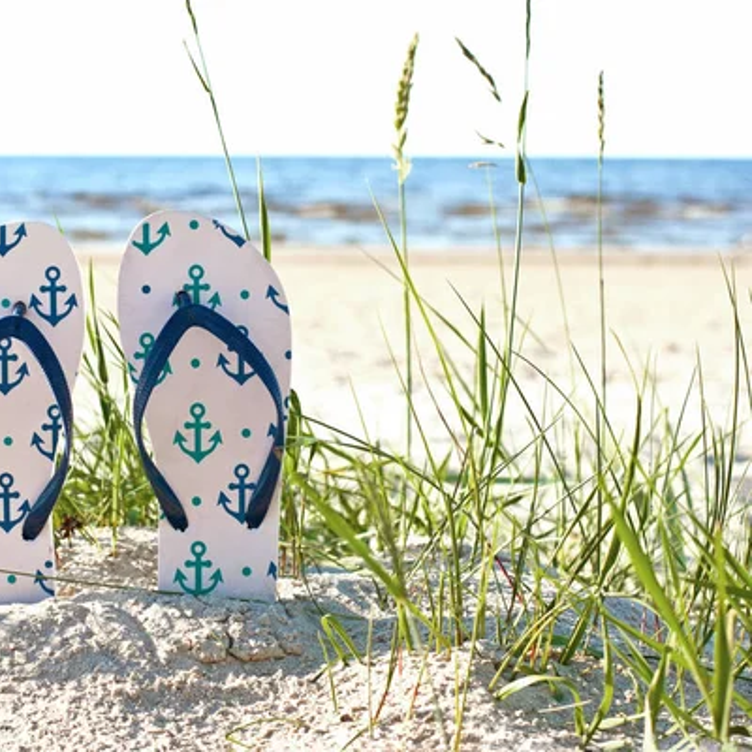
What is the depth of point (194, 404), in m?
1.500
